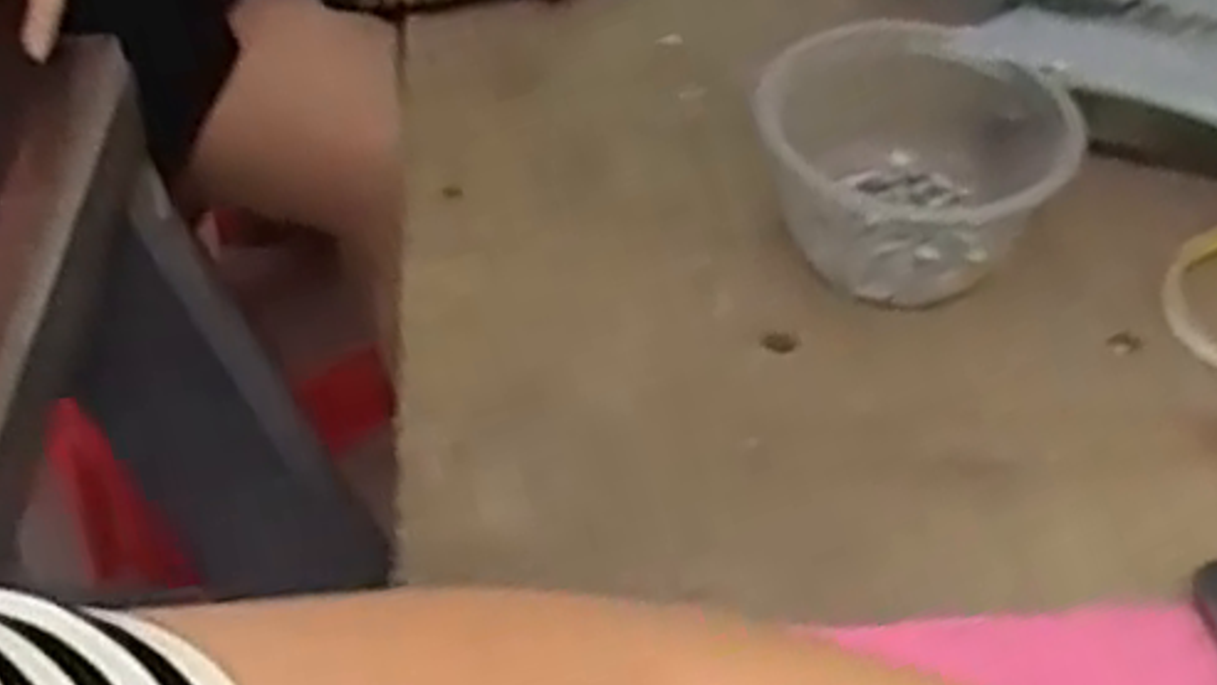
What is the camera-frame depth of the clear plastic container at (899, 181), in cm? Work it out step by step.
Opposite edges: (760, 142), (1088, 142)
Actual span across the view ≈ 12.4 cm
Apparent span = 1088 - 760 = 328 px
Focal length ≈ 1660 px
Depth = focal length × actual span / apparent span = 1660 × 12.4 / 328 = 62.8 cm
